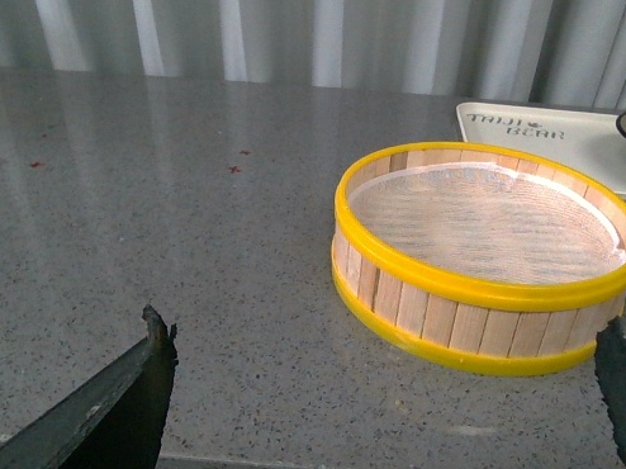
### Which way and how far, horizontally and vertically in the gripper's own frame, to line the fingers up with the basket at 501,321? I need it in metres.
To center the basket at 501,321 on the tool axis, the gripper moves 0.087 m right and 0.115 m down.

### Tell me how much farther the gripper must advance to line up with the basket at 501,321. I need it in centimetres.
15.1 cm forward.

